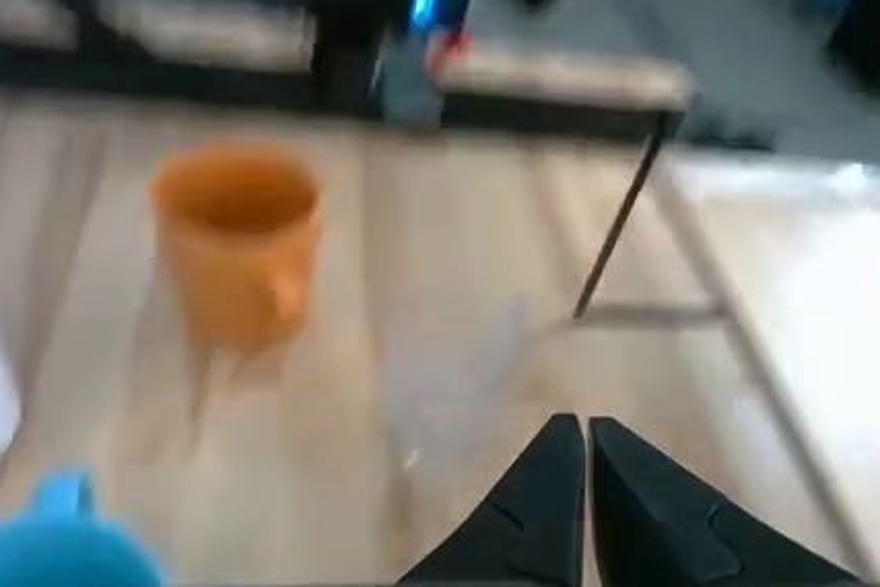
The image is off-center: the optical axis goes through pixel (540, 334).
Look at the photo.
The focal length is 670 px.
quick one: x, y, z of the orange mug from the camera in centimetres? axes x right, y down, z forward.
(-17.6, -7.7, 39.0)
